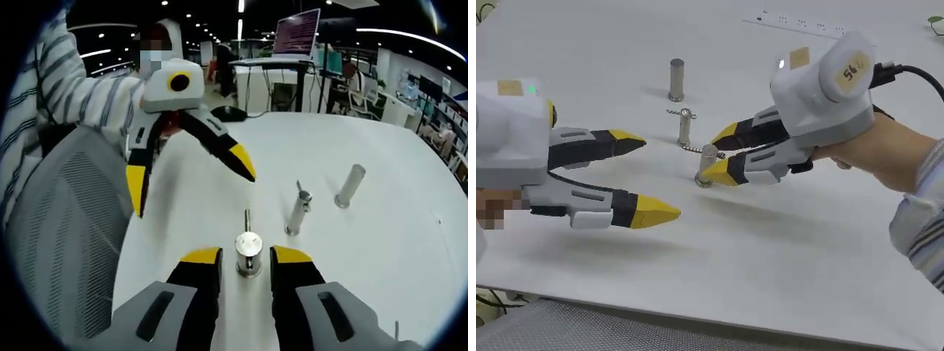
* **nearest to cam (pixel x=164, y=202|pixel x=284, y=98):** pixel x=164, y=202
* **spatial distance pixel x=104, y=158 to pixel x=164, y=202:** 0.130 metres
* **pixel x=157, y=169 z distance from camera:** 0.286 metres
